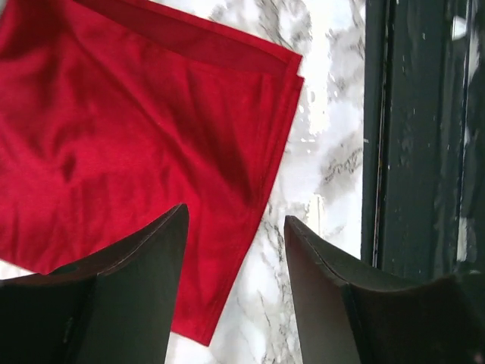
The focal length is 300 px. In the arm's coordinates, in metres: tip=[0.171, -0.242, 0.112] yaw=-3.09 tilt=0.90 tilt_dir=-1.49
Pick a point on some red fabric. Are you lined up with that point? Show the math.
Red fabric: at (142, 106)
Going straight down, the gripper lands at: (241, 211)
Error right in the image ≈ -0.081 m
Error up in the image ≈ 0.085 m
Image right, in the arm's axes = (cos(yaw), sin(yaw)) = (cos(-3.09), sin(-3.09)) = (-0.999, -0.052)
Image up, in the arm's axes = (-sin(yaw), cos(yaw)) = (0.052, -0.999)
Move = error right × image right + error up × image up = -0.081 × (-0.999, -0.052) + 0.085 × (0.052, -0.999) = (0.085, -0.081) m
Goal = tip + move = (0.171, -0.242) + (0.085, -0.081) = (0.256, -0.323) m
Length of the move = √(0.085² + (-0.081)²) = 0.117 m
Lined up (within 0.02 m)? 0.117 ≥ 0.02, so no
